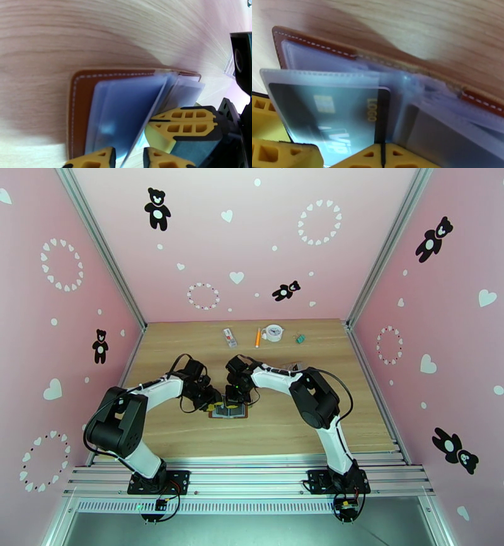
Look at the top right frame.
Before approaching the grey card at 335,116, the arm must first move 0.9 in to the left and 1.1 in up.
